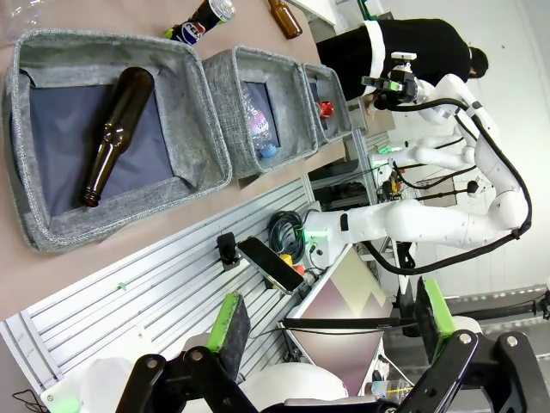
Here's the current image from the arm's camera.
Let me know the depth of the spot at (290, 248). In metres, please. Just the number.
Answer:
0.945
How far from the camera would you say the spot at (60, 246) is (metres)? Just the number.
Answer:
0.236
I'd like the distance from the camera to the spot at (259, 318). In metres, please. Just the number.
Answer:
0.797
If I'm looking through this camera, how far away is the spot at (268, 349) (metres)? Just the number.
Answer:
0.803
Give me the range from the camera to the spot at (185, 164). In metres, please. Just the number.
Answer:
0.457
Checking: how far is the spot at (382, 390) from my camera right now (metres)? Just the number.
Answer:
1.047
